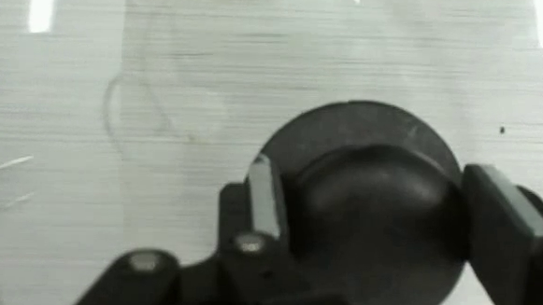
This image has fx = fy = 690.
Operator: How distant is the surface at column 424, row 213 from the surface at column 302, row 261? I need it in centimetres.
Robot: 2.9 centimetres
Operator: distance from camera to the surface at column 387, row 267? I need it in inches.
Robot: 6.0 inches
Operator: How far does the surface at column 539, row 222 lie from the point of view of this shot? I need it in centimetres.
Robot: 14.1 centimetres
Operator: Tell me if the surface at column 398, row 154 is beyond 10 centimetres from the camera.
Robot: Yes
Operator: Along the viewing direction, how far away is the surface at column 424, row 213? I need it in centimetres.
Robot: 15.1 centimetres
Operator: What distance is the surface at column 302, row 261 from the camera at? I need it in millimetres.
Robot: 154 millimetres
